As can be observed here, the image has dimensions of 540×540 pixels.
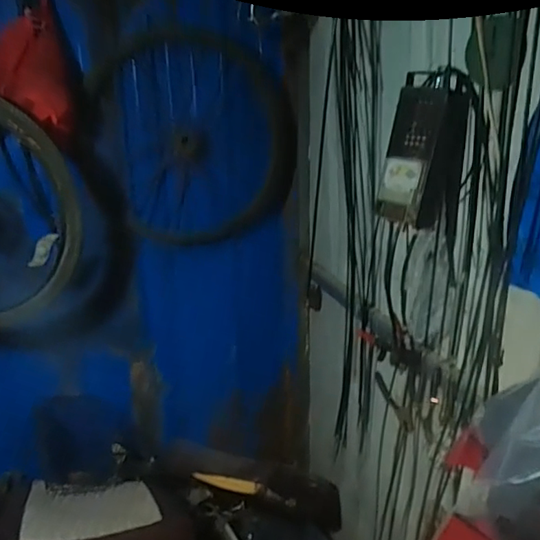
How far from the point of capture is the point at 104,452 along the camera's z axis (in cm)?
192.3

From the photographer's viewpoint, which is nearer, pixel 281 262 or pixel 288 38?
pixel 288 38

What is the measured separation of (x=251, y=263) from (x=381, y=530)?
93.4 centimetres

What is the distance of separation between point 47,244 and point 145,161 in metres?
0.44

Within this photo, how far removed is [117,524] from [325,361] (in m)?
0.95

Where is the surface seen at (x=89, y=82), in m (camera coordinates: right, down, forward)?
(-0.533, -0.555, 1.553)

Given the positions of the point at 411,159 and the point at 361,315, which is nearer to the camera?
the point at 411,159

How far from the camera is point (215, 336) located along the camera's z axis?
6.265 ft

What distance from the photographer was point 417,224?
1002mm

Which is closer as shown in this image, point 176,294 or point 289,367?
point 176,294

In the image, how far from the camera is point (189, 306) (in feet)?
6.16

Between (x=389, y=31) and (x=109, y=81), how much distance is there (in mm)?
854

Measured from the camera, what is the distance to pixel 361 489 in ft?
5.52

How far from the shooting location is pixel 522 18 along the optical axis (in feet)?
2.64

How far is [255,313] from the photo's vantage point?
1914mm

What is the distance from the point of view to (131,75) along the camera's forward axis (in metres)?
1.60

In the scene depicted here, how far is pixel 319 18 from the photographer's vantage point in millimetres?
1613

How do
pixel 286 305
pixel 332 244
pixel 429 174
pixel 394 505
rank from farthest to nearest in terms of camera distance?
pixel 286 305 > pixel 332 244 > pixel 394 505 > pixel 429 174

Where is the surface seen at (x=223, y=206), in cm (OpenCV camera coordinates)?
(-15.9, -21.8, 179.9)

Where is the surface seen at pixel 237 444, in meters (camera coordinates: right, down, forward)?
(-0.127, 0.679, 2.048)

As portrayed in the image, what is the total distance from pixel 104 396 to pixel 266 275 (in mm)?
737

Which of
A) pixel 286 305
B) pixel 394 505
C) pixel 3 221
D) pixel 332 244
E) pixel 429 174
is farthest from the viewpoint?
pixel 286 305

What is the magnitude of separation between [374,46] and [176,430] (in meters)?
1.46
